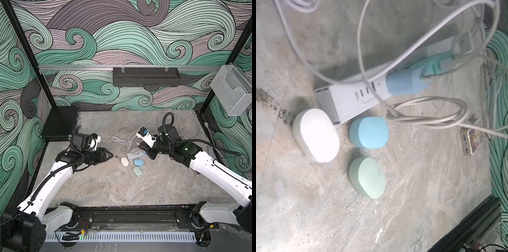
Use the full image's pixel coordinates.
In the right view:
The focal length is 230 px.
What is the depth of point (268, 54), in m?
0.240
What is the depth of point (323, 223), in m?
0.285
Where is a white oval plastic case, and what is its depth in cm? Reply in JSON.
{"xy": [316, 136], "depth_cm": 25.1}
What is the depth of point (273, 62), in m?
0.244
